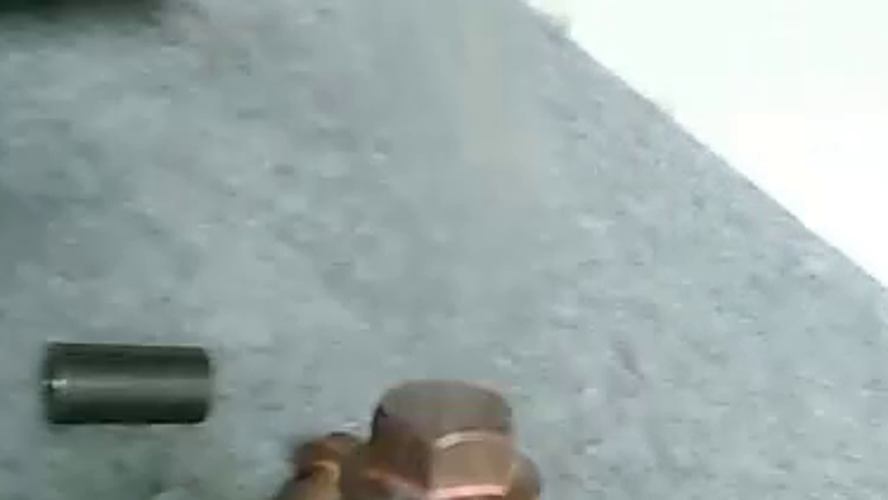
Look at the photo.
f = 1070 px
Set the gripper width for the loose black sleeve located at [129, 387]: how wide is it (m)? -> Just about 0.017 metres.
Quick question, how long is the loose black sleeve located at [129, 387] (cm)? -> It comes to about 3.5 centimetres.
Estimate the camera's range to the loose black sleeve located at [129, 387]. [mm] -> It's about 225 millimetres away.
